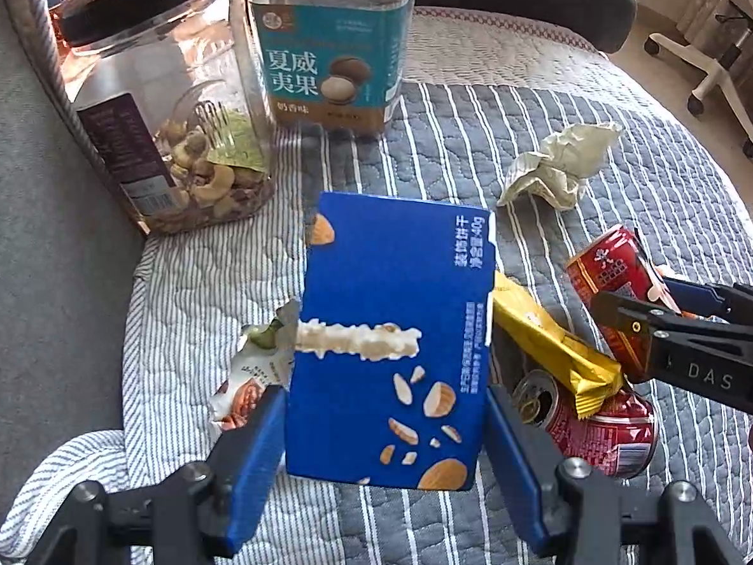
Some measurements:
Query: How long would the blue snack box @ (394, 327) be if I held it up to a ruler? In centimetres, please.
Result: 8.7 centimetres
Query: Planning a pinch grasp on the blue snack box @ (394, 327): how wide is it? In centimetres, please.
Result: 5.7 centimetres
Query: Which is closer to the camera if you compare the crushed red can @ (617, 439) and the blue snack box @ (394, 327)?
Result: The blue snack box
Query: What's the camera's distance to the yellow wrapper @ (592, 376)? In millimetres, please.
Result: 176 millimetres
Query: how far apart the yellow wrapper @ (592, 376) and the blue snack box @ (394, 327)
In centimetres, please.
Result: 12.4 centimetres
